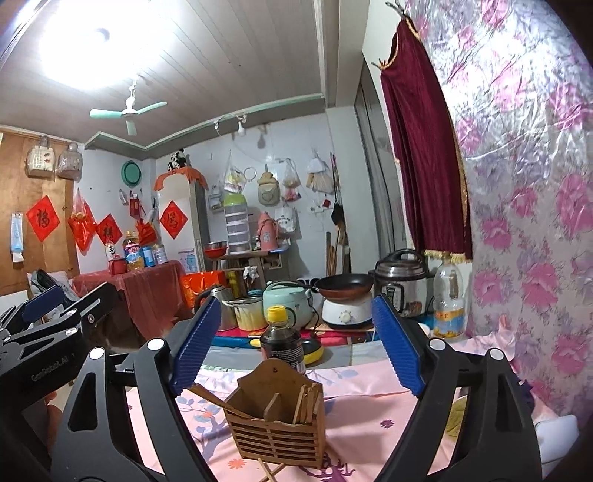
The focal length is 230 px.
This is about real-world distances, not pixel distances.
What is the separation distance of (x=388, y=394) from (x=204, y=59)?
2009 millimetres

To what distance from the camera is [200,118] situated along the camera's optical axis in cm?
205.3

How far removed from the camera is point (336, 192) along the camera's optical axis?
2386mm

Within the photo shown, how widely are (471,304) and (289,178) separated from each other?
7.264 ft

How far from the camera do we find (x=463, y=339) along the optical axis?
0.51 meters

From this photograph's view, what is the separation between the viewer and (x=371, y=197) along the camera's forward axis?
2.18 m

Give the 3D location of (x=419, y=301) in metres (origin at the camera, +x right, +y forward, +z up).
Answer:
(0.498, 0.805, -0.261)

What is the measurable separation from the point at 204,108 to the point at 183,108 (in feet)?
0.71

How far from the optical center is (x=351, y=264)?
89.36 inches

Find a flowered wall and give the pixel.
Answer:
(526,222)

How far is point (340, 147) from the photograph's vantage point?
2196 mm

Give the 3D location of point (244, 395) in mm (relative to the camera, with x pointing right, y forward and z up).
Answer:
(-89, 311, -266)

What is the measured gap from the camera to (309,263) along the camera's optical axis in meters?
2.52

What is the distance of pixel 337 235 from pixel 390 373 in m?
1.97

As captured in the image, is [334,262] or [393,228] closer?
[393,228]

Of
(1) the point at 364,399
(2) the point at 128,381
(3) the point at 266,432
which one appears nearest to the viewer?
(2) the point at 128,381

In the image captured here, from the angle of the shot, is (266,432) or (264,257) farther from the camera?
(264,257)

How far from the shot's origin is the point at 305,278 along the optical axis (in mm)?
2536
